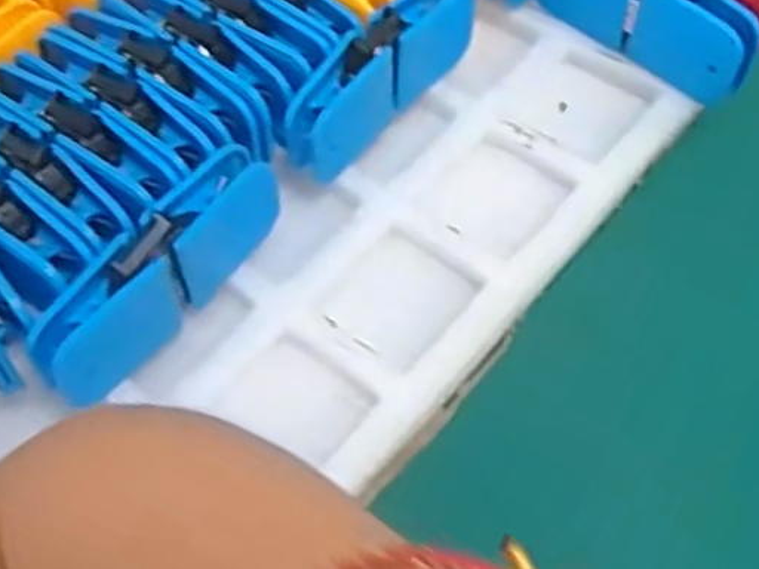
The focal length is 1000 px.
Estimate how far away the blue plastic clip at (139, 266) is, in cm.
39.3
